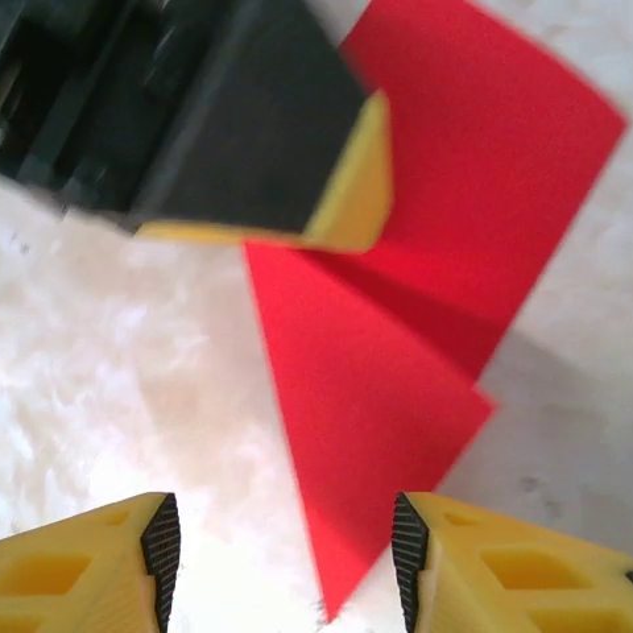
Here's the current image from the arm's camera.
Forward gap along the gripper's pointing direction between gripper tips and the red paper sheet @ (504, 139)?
124 mm
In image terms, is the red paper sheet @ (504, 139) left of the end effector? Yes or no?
no
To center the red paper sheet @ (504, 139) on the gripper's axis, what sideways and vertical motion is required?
right by 78 mm, up by 51 mm
